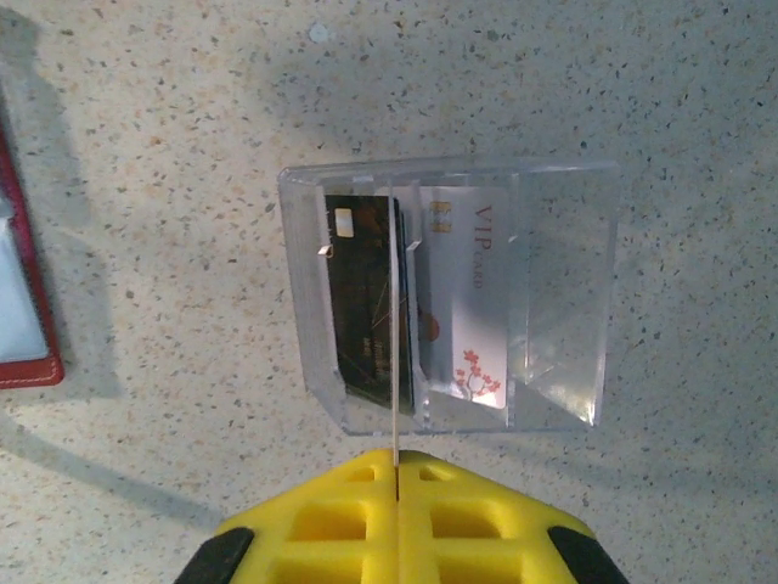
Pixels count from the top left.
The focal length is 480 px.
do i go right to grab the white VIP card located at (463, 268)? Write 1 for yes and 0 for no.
1
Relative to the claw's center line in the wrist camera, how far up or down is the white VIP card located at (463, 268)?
Move 0.3 centimetres up.
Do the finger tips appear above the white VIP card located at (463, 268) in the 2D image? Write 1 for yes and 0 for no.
0.
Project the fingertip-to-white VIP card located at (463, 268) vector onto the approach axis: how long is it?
Approx. 9.5 centimetres.
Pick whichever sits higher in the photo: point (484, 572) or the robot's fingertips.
The robot's fingertips are higher in the photo.
